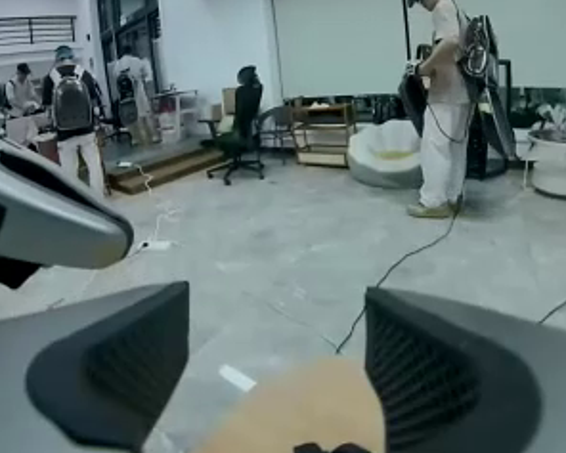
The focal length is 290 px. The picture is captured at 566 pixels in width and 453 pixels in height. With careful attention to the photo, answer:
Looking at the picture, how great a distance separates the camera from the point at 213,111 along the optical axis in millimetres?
4128

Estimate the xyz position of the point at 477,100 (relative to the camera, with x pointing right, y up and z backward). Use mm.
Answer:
(1178, 692, -1425)

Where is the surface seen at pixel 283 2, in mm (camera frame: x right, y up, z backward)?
(29, 2790, -2919)

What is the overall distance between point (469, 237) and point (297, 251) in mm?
1019

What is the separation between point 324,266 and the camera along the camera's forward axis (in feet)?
5.122

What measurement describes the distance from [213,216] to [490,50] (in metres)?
2.220

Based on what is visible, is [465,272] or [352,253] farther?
[352,253]

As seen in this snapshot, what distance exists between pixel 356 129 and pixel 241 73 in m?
1.350

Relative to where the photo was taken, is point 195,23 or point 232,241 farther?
point 195,23

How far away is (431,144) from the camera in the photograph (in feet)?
5.517

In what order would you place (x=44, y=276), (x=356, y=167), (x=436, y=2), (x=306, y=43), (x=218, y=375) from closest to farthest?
(x=218, y=375)
(x=436, y=2)
(x=44, y=276)
(x=356, y=167)
(x=306, y=43)

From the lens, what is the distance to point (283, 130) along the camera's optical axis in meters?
3.456

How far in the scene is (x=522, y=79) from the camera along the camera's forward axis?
2.080 meters

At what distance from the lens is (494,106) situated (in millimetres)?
1342

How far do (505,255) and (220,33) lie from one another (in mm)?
4137

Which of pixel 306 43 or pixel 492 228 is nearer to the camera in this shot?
pixel 492 228

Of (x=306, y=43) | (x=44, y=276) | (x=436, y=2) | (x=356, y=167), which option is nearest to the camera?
(x=436, y=2)

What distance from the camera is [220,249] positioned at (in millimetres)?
1792

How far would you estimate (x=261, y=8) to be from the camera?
9.710 feet

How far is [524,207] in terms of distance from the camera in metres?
1.733

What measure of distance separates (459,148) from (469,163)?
771 mm

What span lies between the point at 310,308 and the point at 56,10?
932.8cm

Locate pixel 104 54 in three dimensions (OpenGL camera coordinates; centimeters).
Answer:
(-478.9, 430.2, -590.1)
